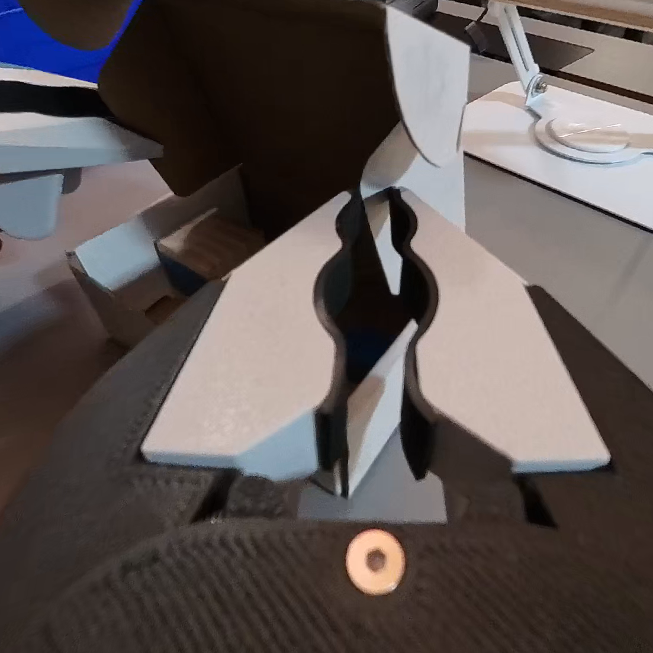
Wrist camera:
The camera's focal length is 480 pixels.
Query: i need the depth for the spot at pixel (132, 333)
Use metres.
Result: Approximately 0.237 m.
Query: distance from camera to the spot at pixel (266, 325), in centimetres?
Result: Approximately 8.8 cm.
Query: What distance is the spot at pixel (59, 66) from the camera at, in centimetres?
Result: Approximately 38.4 cm.
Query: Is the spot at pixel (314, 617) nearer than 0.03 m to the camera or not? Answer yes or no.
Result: No.
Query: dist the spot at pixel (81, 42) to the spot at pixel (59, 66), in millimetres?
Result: Approximately 258 mm.
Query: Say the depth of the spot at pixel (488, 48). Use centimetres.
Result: Approximately 50.7 cm.
